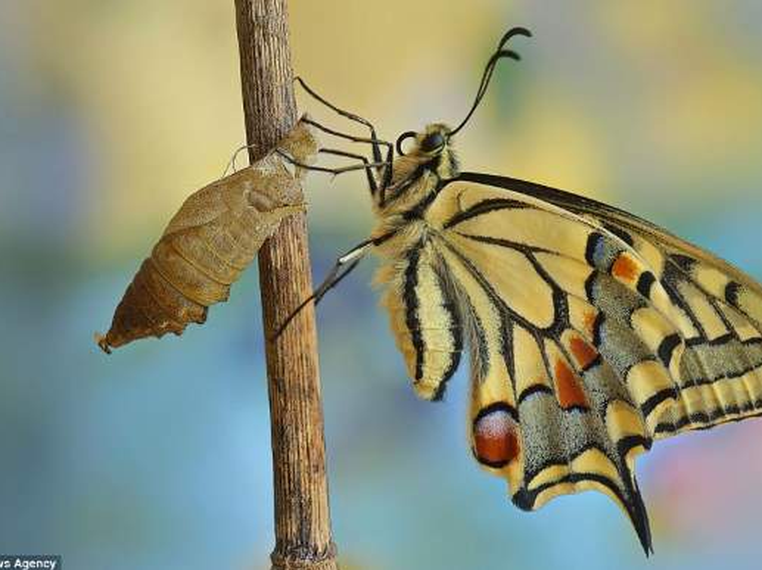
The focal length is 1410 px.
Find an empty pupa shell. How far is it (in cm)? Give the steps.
Location: (212, 243)
Opposite edges: (109, 349), (313, 131)
Size in pixels = √((313 − 109)² + (349 − 131)²) = 299 px
True size ≈ 2.6 cm
Distance = focal length × true size ÷ size in pixels = 1410 × 2.6 ÷ 299 = 12.3 cm
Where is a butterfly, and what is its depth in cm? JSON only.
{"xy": [563, 320], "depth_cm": 14.4}
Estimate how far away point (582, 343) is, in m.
0.144
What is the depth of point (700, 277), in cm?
14.4
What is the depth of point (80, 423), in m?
0.154
